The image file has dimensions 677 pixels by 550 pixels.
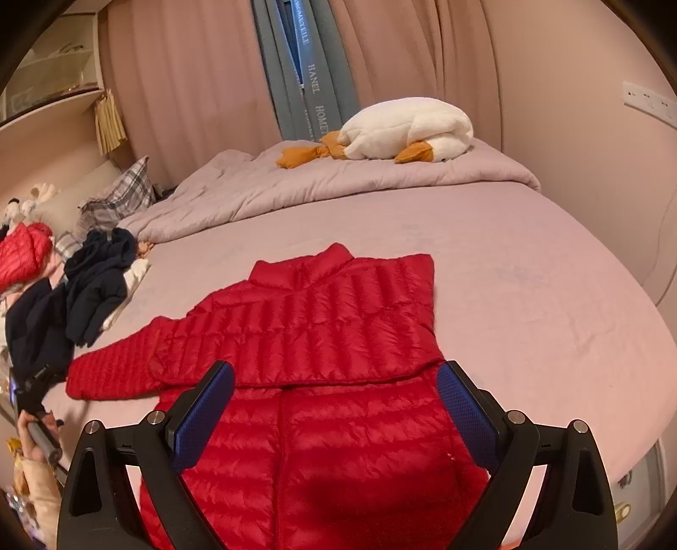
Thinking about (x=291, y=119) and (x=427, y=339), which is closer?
(x=427, y=339)

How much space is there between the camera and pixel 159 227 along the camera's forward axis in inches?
32.05

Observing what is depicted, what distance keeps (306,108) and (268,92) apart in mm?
236

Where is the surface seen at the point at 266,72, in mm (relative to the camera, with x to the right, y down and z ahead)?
(-384, -1172, 998)

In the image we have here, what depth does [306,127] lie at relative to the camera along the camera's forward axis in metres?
1.264

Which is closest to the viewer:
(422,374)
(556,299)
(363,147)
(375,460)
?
(375,460)

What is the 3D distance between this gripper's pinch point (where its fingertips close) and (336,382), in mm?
159

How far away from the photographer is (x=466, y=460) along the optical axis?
0.618ft

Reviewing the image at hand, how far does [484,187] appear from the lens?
66.3 cm

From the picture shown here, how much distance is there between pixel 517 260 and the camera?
1.332ft

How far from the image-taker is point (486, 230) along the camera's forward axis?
0.498m

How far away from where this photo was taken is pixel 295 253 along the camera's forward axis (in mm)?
565

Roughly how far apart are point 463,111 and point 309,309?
59.38 inches

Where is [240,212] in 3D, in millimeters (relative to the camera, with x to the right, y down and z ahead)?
(-317, -255, 785)

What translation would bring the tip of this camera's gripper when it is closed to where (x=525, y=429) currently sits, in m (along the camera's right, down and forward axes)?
(0.059, 0.008, -0.071)

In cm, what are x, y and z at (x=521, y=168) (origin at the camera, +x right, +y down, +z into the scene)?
(61.7, -41.0, 64.8)

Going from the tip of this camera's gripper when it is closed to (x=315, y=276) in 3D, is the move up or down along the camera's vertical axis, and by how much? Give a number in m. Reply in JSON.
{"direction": "up", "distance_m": 0.059}

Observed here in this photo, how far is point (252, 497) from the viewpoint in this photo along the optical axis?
0.599 feet

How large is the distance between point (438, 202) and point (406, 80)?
100.2 centimetres

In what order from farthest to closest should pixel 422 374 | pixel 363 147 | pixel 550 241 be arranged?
pixel 363 147 > pixel 550 241 > pixel 422 374

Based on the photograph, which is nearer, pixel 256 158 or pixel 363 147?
pixel 363 147

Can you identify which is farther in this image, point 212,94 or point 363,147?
point 212,94

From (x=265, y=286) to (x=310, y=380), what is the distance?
0.740ft

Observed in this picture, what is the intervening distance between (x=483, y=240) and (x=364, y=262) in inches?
10.47

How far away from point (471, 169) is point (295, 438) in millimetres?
846

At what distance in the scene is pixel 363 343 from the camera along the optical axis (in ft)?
0.978

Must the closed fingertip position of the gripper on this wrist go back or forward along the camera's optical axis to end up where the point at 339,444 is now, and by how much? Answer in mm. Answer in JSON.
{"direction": "forward", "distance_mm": 97}
